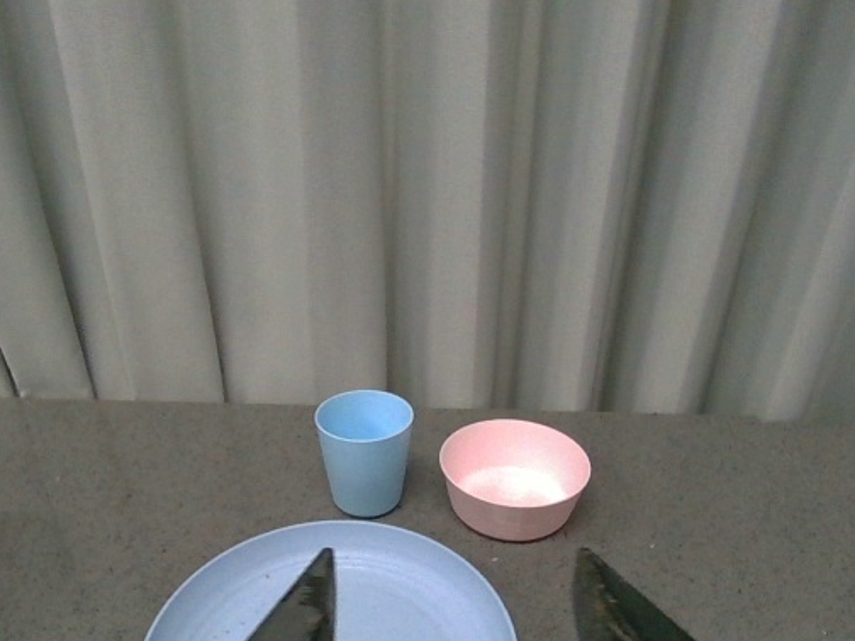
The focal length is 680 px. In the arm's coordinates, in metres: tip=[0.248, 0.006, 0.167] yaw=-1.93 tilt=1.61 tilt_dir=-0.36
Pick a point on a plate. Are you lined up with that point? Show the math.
Plate: at (424, 629)
Spot straight below the gripper: below the picture
Error right in the picture ~ 0.008 m
Error up in the picture ~ 0.240 m
Picture right, in the arm's axes = (cos(yaw), sin(yaw)) = (cos(-1.93), sin(-1.93)) = (-0.352, -0.936)
Picture up, in the arm's axes = (-sin(yaw), cos(yaw)) = (0.936, -0.352)
Move = error right * picture right + error up * picture up = 0.008 * (-0.352, -0.936) + 0.240 * (0.936, -0.352) = (0.222, -0.092) m
Goal = tip + move = (0.248, 0.006) + (0.222, -0.092) = (0.470, -0.086) m
Length of the move = sqrt(0.222**2 + (-0.092)**2) = 0.240 m
Lined up (within 0.02 m)? 0.240 >= 0.02, so no
